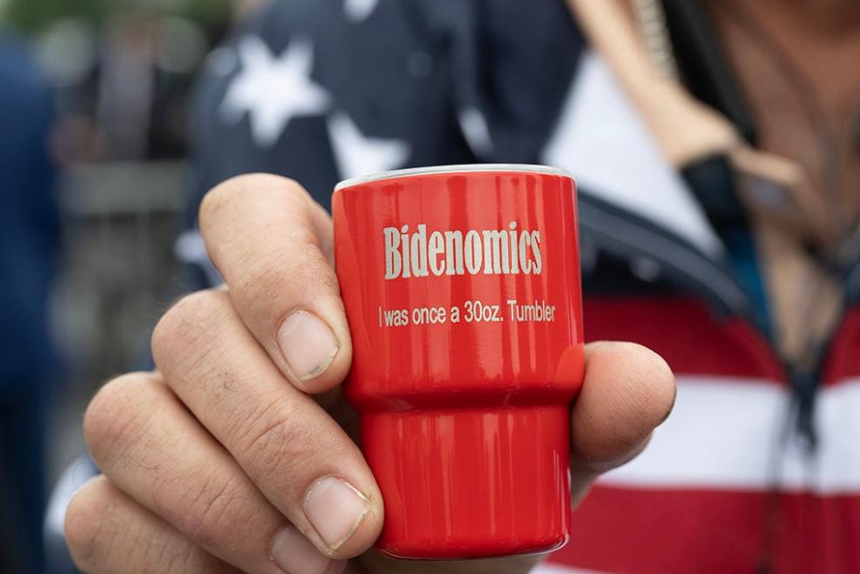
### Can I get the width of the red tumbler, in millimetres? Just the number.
42

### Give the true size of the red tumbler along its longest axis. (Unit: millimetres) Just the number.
71

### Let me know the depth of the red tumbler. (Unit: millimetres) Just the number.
345

